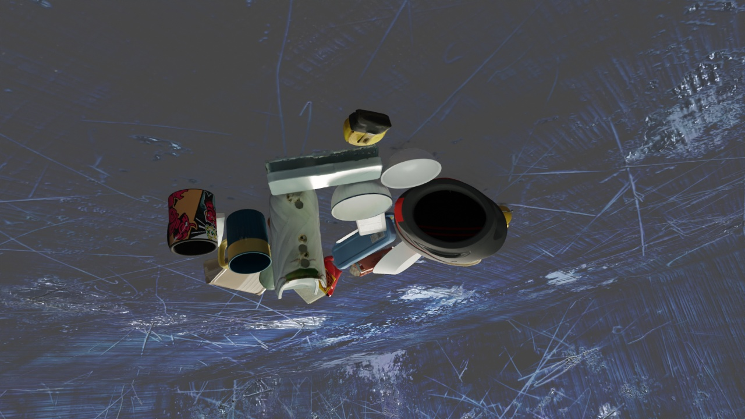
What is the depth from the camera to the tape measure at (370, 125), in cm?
83.0
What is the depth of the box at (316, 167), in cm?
92.9
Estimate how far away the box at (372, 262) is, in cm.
136.8
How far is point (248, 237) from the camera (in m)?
1.024
